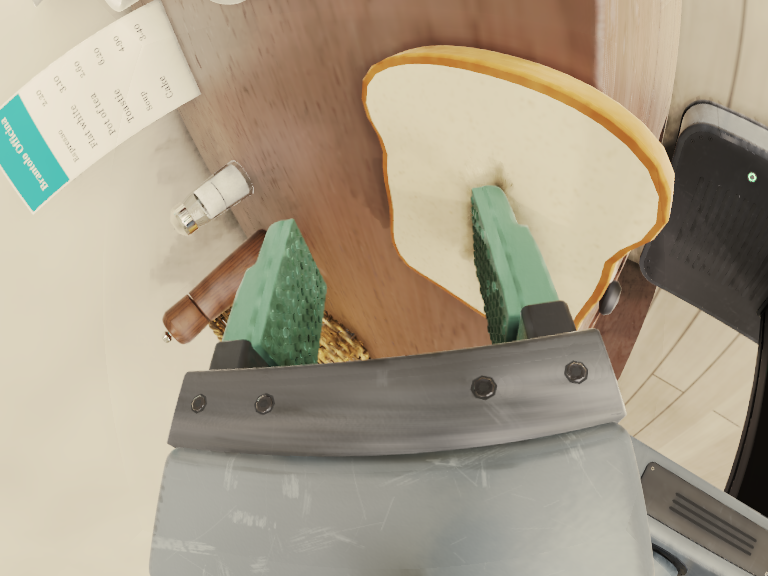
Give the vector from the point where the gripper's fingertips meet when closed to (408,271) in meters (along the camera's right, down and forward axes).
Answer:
(0.013, 0.007, 0.090)

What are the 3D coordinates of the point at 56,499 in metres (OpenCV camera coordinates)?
(-0.636, 0.411, 0.396)

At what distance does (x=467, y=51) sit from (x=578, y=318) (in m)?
0.10

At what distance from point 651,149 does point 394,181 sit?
0.10m

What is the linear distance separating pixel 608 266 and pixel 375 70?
99mm

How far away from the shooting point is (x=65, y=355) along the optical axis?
1.218 ft

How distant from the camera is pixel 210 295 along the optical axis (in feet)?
1.22

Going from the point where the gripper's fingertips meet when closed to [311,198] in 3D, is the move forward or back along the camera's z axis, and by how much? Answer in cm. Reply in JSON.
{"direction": "forward", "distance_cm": 12.0}

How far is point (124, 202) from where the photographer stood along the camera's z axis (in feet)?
1.22

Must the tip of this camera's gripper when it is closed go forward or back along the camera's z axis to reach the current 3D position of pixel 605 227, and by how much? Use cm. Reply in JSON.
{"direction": "back", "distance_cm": 4.4}

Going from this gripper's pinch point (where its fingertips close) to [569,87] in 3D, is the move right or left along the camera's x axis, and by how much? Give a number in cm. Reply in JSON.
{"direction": "right", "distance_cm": 4.3}

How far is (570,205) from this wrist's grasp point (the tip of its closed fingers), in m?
0.07

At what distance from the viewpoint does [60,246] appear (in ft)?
1.06

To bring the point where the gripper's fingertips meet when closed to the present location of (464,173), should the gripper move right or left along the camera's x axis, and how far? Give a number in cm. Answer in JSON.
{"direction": "right", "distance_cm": 2.5}

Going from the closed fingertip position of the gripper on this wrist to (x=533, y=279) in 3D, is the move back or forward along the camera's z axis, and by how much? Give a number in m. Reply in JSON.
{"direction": "back", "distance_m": 0.049}

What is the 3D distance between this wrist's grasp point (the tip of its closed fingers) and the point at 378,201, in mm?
67

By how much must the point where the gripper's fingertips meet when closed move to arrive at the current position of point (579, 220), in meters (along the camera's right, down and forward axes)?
(0.054, -0.003, -0.039)

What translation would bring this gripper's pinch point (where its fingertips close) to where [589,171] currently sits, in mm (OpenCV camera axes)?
(51, -13, -51)

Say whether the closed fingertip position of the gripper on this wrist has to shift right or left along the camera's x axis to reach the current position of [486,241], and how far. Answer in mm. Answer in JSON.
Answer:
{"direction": "right", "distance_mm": 26}

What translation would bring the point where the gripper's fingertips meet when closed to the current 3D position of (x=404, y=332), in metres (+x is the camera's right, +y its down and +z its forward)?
(0.015, 0.054, 0.169)
